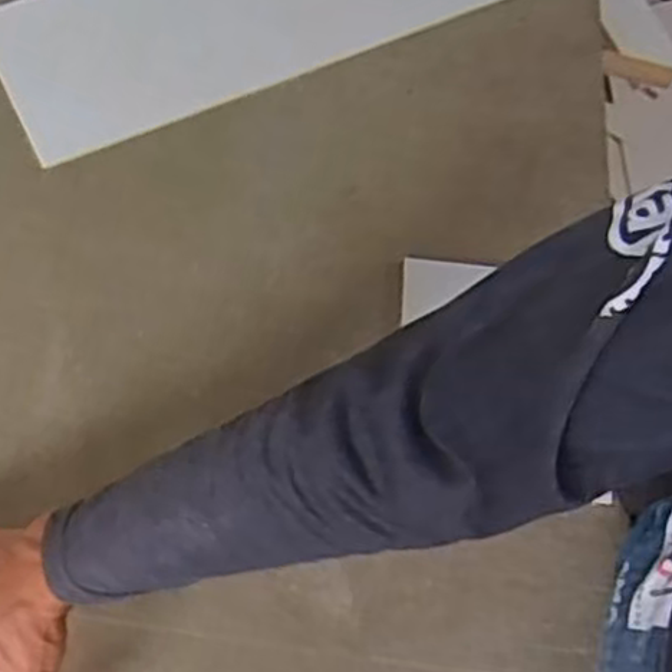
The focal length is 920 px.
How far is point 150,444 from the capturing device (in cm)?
64.3

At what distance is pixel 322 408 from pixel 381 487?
44 mm

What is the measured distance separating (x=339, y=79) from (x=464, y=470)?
1.606 feet

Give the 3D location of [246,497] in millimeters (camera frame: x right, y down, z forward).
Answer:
(-44, 78, 440)

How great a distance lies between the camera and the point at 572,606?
62.9 centimetres

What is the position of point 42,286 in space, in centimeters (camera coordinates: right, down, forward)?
(-22.4, -3.8, 67.9)

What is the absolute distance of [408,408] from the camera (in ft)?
1.29

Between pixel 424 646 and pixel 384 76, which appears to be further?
pixel 384 76

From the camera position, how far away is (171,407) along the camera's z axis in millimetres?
653

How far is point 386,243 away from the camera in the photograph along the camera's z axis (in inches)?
28.84

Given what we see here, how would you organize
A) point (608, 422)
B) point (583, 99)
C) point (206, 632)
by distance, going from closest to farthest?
point (608, 422) → point (206, 632) → point (583, 99)

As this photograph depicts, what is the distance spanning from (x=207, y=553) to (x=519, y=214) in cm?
41.1

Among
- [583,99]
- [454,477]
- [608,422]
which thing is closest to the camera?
[608,422]

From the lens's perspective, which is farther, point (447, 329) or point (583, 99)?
point (583, 99)

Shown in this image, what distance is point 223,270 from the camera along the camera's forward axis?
0.71 m

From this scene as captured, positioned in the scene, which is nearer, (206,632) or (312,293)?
(206,632)

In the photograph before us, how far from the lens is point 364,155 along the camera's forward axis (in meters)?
0.77

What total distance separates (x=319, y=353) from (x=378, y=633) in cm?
19.7

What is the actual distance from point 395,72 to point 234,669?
0.51 m

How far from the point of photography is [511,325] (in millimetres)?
372

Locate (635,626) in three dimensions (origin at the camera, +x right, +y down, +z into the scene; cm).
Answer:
(17.2, 16.9, 55.6)

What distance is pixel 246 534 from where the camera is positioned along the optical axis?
1.470 ft

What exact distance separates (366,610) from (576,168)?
0.39 m
